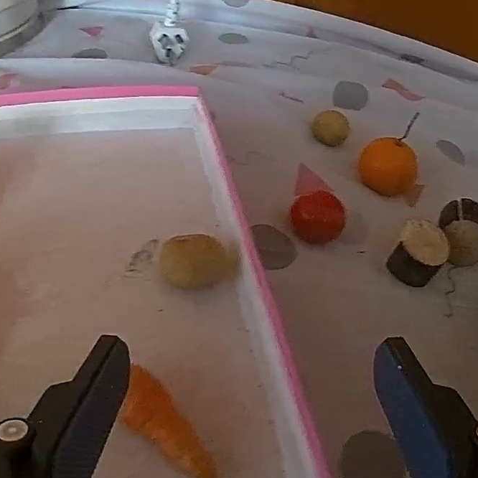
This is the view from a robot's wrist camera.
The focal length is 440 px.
In Hebrew reading order, which of the red tomato at x=316, y=214 or the carrot at x=148, y=408 would be read first?
[A] the red tomato
[B] the carrot
A
Suppose the red tomato at x=316, y=214 gets flicked horizontally so it crosses the whole picture before leaving. Does it go right or left?
[A] right
[B] left
B
Is it false that the carrot at x=148, y=408 is closer to the camera than the red tomato at x=316, y=214?
[A] yes
[B] no
B
